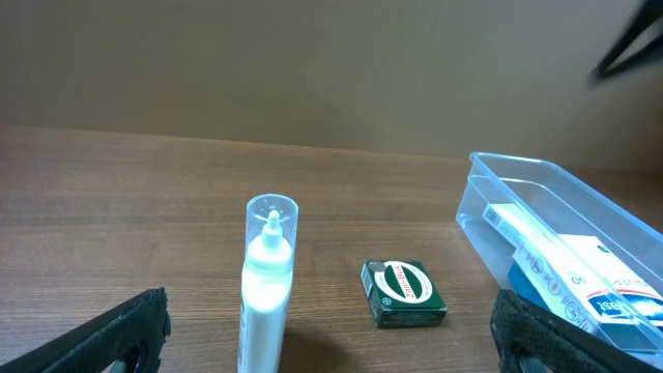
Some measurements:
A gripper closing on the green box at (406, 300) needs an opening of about 6.8 centimeters.
